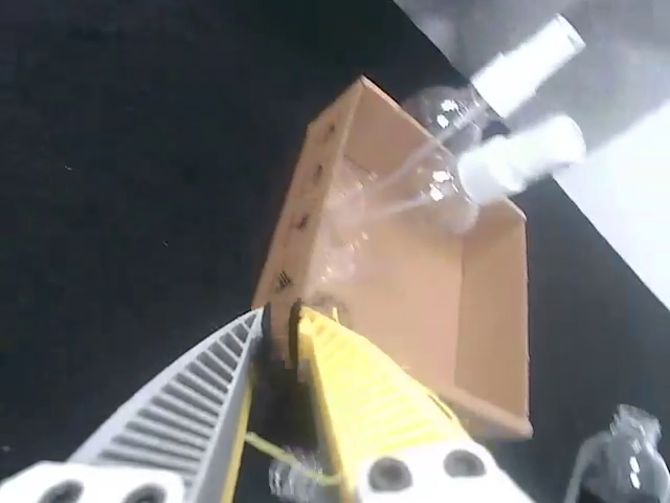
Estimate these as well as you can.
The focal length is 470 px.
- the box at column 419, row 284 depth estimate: 323 mm
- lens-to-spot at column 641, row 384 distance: 467 mm
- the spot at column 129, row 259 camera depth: 214 mm
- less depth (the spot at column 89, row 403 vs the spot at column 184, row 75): the spot at column 89, row 403
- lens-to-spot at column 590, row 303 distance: 463 mm
